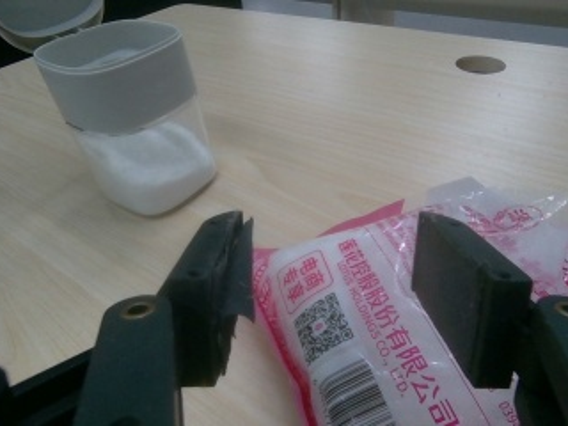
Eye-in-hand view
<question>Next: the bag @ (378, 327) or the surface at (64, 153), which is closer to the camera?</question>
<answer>The bag @ (378, 327).</answer>
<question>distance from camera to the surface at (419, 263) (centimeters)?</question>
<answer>Roughly 9.8 cm.</answer>
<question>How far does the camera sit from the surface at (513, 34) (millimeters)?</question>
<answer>Roughly 1596 mm.</answer>
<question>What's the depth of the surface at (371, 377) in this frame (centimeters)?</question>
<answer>Roughly 12.2 cm.</answer>
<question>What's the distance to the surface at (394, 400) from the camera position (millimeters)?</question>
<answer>Roughly 116 mm.</answer>
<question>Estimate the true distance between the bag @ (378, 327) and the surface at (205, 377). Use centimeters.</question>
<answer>Roughly 7.6 cm.</answer>
